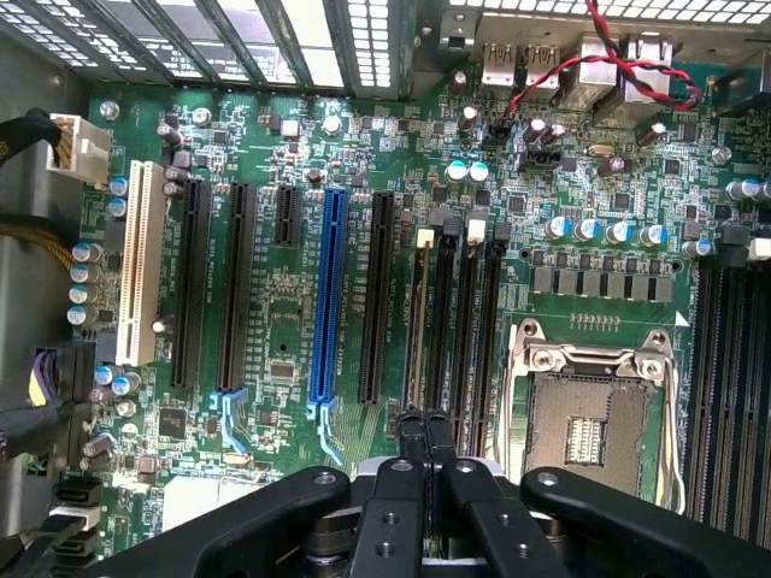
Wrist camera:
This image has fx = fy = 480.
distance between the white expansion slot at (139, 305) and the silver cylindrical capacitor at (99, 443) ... 6.5 cm
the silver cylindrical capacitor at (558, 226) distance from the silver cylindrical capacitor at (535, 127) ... 4.2 cm
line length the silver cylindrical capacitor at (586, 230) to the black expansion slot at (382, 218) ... 8.5 cm
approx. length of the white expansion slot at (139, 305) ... 8.5 cm
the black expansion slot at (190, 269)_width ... 1.2 cm
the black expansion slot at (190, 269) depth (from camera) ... 20.0 cm
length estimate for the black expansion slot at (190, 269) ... 8.7 cm
